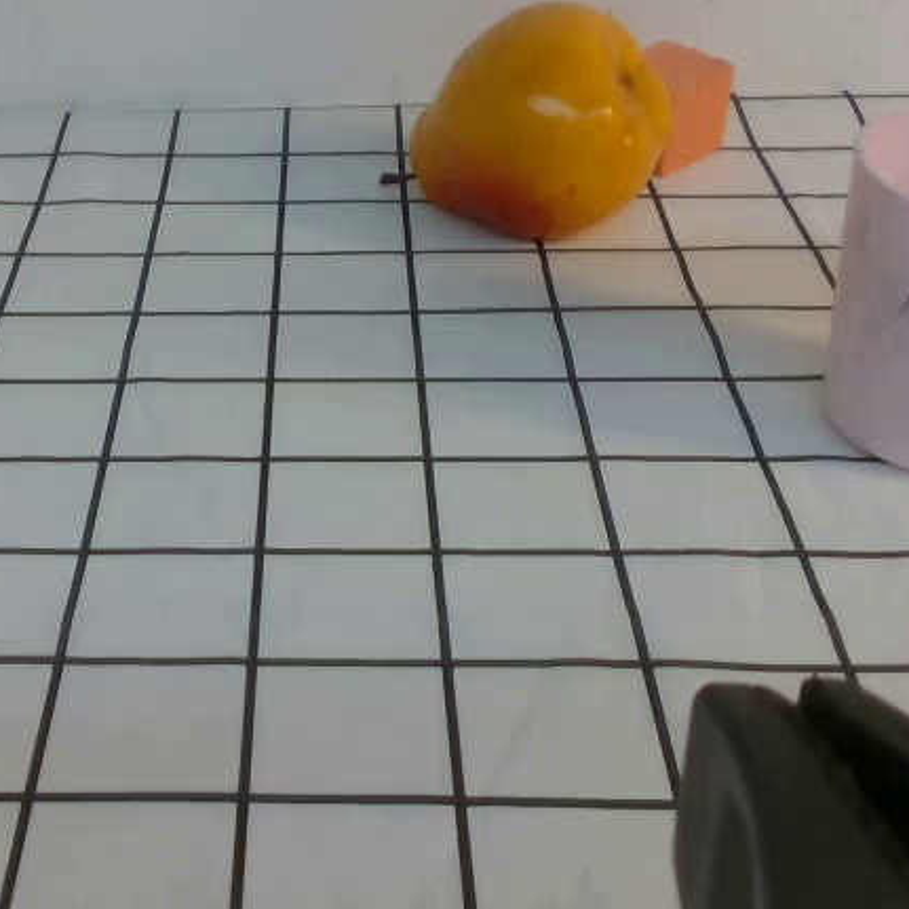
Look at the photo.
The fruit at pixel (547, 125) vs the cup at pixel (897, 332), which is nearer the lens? The cup.
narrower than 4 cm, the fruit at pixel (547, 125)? No.
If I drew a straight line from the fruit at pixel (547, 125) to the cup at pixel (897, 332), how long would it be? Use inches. ~5.6 in.
